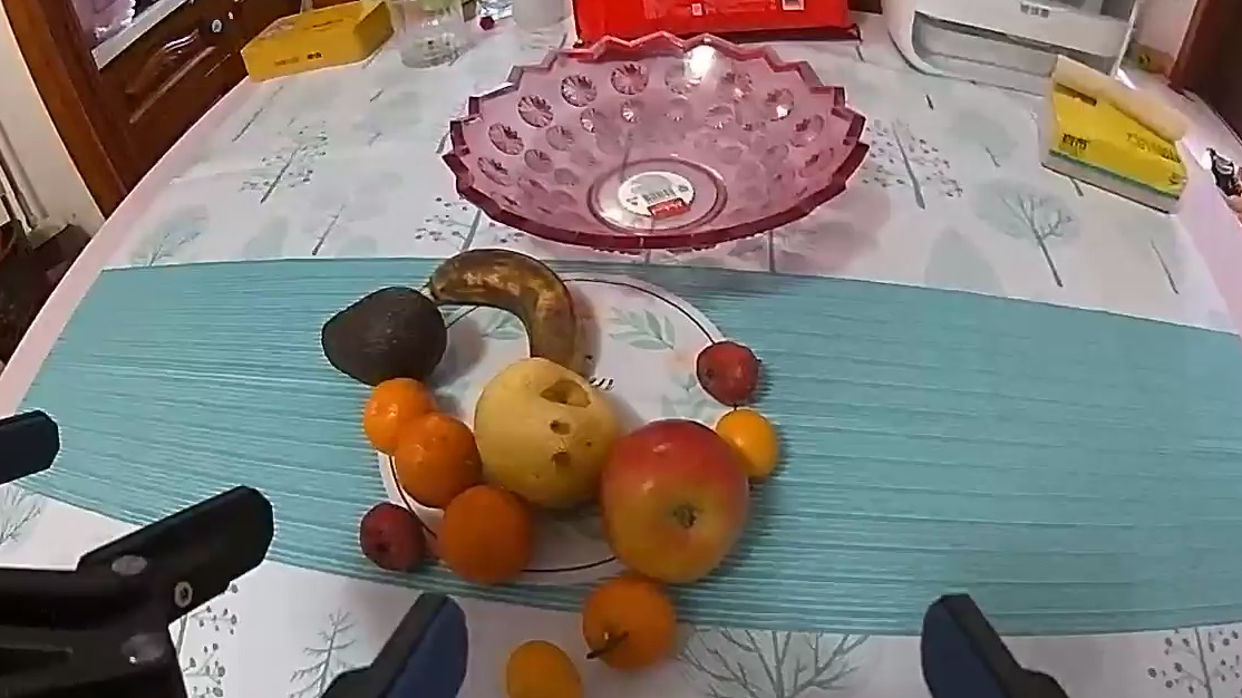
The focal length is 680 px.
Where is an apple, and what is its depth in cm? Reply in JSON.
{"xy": [676, 486], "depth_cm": 27.1}
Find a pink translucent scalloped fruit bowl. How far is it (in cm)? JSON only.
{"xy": [663, 139], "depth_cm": 49.9}
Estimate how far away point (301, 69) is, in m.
0.642
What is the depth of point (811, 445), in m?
0.348
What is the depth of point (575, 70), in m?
0.481
